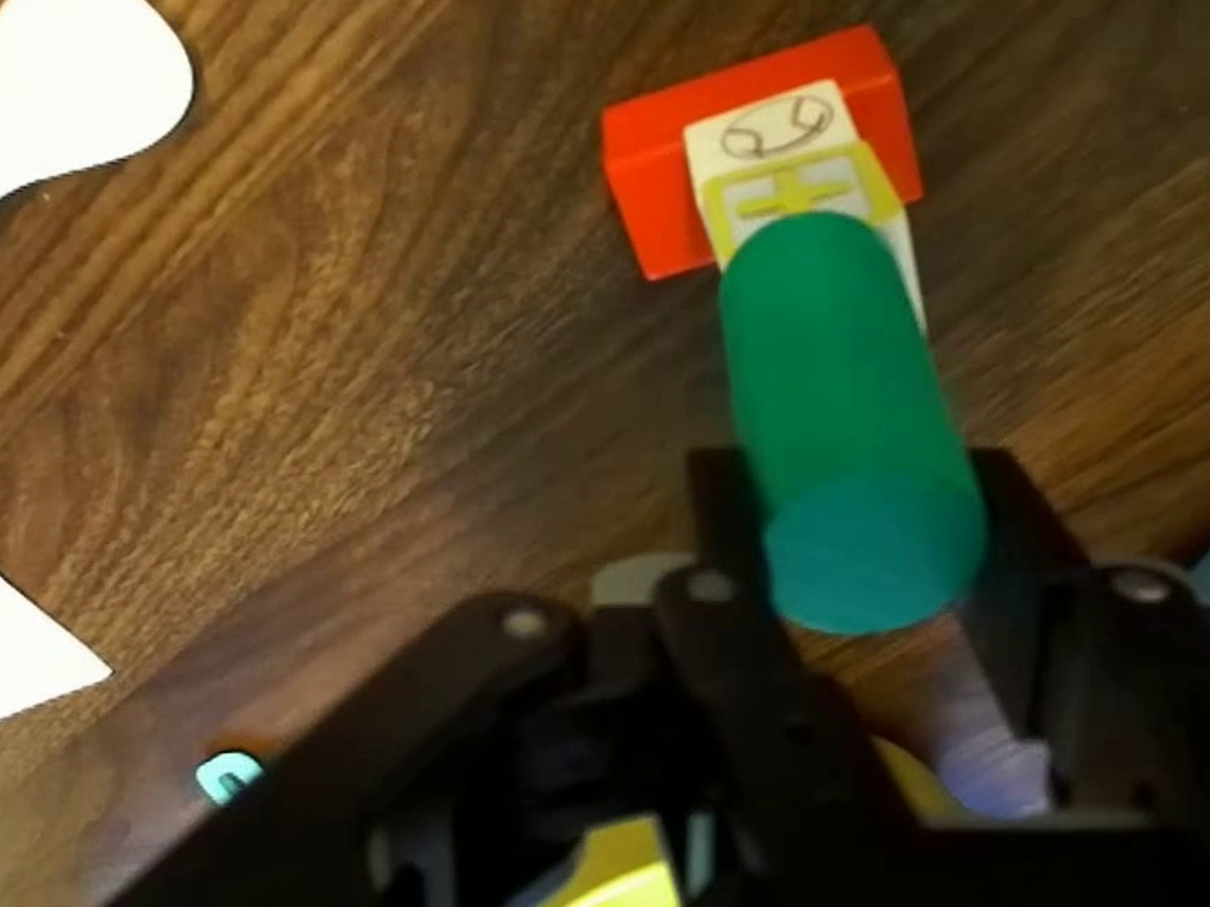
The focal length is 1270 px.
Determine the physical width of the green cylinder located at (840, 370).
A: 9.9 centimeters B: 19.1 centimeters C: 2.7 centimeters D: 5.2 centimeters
C
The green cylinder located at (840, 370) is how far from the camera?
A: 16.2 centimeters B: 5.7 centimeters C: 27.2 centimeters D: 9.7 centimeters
A
